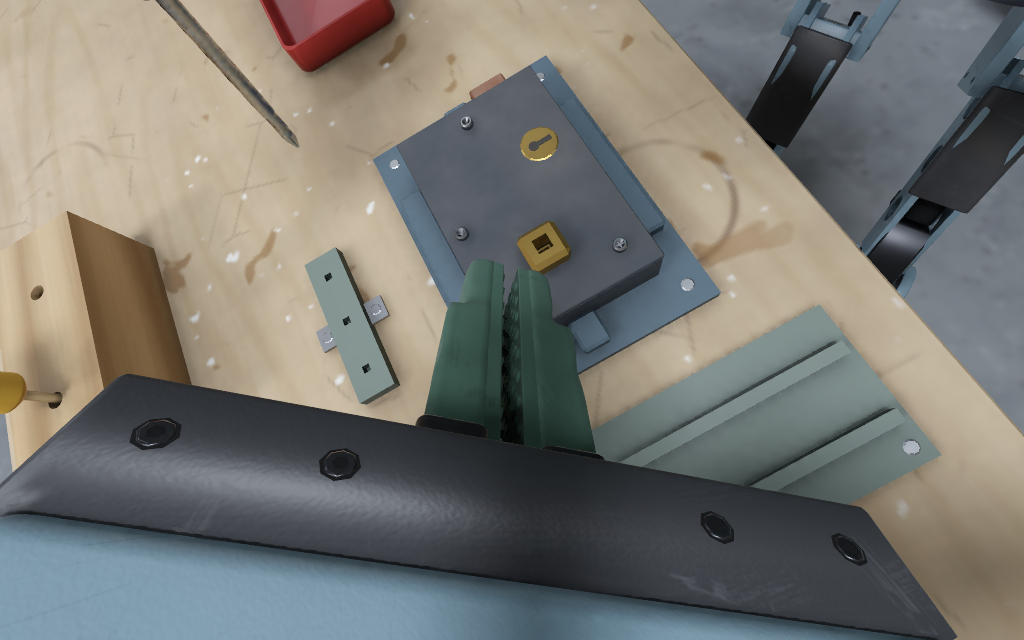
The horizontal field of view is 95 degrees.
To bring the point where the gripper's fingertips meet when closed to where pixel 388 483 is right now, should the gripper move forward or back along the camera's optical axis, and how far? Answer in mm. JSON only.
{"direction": "back", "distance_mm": 96}

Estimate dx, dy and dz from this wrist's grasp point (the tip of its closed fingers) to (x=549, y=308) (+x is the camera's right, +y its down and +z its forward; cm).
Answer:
(1.3, 0.6, -2.1)

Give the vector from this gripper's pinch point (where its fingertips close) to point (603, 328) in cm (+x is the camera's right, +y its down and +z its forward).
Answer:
(6.0, 1.4, 14.3)

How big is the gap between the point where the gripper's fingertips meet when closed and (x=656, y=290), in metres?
0.182

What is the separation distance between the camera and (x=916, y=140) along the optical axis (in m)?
1.149

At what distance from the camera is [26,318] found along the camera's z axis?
1.069ft

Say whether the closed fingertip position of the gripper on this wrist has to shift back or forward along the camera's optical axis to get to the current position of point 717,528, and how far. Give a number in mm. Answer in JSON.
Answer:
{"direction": "back", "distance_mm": 89}

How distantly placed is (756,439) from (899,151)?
127.9cm

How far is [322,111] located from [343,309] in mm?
191

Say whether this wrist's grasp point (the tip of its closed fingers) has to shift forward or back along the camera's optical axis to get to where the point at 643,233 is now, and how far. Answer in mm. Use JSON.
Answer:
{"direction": "forward", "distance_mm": 131}

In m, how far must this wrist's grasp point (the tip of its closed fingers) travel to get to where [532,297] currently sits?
0.022

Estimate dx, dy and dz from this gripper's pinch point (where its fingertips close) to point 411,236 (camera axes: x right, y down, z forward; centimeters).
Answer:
(-7.2, -5.3, 20.1)

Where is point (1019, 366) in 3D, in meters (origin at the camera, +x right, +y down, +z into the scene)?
(1.063, 0.097, 0.989)

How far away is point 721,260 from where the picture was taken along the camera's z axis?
311 millimetres

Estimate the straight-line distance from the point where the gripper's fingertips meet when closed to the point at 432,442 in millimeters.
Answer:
93

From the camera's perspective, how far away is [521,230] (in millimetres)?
300

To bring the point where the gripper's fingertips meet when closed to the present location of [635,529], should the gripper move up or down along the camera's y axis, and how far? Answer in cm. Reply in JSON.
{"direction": "down", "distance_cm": 3.6}

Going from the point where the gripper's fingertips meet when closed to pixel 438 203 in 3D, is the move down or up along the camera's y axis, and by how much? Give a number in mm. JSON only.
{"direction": "up", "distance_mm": 69}

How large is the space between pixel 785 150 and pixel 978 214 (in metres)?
0.434

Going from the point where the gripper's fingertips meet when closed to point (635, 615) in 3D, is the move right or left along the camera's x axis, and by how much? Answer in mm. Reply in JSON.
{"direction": "right", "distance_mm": 16}
